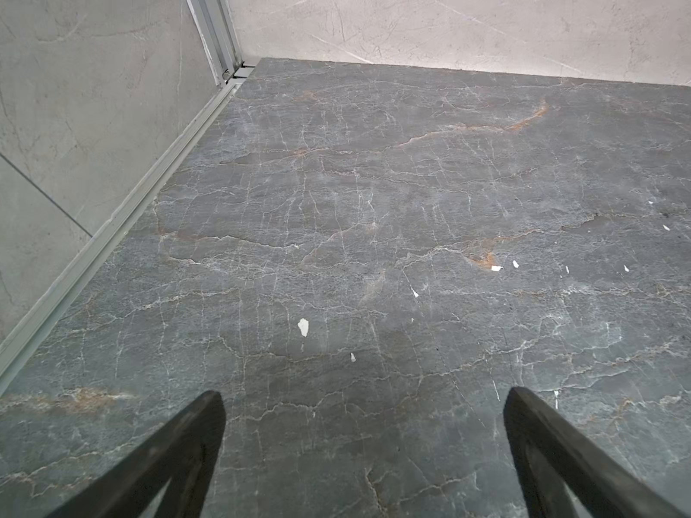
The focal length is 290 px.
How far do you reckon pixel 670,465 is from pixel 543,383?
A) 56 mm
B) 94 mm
A) 56 mm
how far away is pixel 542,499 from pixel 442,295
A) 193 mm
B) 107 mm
B) 107 mm
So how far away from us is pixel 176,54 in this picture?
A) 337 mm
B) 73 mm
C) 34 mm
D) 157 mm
A) 337 mm
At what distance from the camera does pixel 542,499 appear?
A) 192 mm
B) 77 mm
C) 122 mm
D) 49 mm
B) 77 mm
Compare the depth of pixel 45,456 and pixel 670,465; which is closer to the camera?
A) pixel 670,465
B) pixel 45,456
A) pixel 670,465
